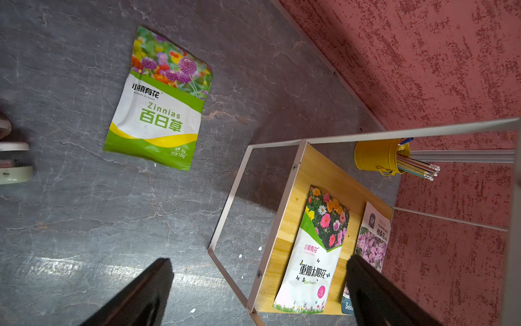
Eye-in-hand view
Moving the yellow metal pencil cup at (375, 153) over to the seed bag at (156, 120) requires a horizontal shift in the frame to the left.
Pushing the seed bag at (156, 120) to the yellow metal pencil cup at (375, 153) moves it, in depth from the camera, farther
